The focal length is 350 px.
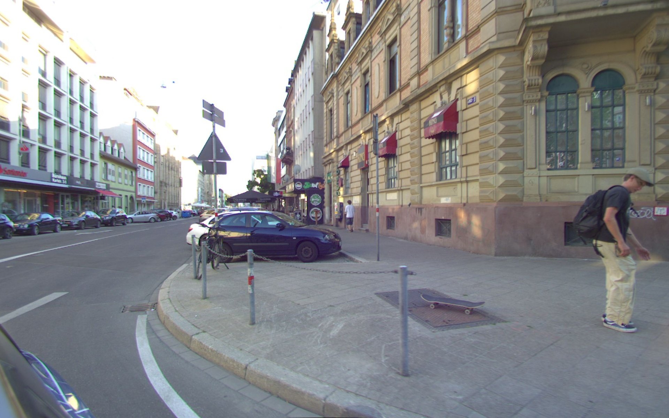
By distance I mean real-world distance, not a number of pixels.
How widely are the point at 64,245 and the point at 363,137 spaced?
14900mm

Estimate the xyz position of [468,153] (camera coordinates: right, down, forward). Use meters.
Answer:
(3.93, -1.49, 9.85)

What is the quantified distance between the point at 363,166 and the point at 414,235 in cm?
614

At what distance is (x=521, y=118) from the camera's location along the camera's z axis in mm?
8374

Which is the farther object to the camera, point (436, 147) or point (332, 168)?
point (332, 168)

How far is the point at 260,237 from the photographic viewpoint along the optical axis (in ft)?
31.2

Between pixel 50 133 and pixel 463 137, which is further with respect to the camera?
pixel 50 133

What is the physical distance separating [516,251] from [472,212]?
155 centimetres

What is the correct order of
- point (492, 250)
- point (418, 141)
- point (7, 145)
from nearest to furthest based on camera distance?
point (492, 250), point (418, 141), point (7, 145)

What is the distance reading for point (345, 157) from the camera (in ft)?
69.9

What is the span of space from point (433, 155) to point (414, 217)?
235 centimetres

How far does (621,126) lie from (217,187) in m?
9.52

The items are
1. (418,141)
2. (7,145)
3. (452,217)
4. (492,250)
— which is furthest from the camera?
(7,145)

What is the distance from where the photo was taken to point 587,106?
800cm

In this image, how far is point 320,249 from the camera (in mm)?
9385

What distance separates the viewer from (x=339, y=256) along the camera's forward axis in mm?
10154

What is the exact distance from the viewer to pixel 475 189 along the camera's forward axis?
31.6 feet

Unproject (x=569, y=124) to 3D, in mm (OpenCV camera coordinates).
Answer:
(5706, -1929, 8274)

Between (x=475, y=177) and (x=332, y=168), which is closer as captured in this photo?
(x=475, y=177)

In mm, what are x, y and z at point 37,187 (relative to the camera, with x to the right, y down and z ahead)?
(-24035, -1653, 28650)

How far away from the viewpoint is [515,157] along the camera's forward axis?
8.45m

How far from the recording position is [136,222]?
130ft

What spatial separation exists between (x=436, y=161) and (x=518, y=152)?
3226mm
